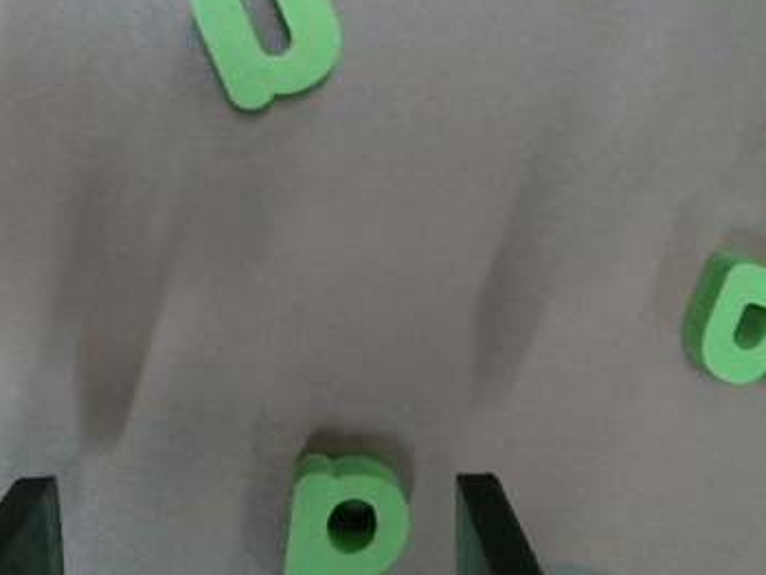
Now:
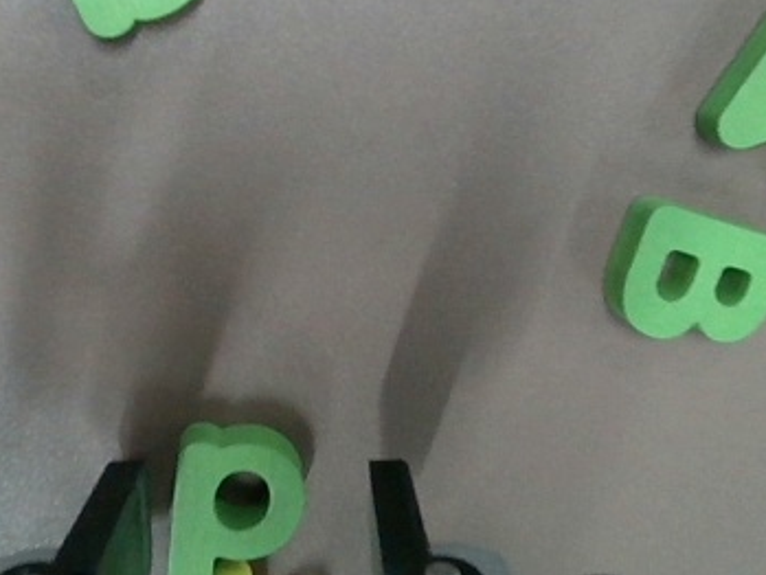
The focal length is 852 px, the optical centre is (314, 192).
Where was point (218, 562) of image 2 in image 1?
out of view
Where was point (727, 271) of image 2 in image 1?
out of view
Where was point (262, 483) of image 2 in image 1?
[370, 511]
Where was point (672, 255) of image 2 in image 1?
[748, 307]
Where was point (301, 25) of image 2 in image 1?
[416, 96]
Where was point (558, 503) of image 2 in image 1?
[636, 534]
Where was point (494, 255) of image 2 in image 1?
[583, 304]
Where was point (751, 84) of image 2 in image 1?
out of view
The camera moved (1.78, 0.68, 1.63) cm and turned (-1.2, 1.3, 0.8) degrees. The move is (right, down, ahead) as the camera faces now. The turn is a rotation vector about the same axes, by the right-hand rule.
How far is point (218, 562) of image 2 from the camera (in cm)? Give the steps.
In image 1: out of view, so can't triangulate
Depth by eye ~ 16.6 cm
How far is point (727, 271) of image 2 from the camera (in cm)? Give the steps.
In image 1: out of view, so can't triangulate
Depth by eye ~ 16.3 cm
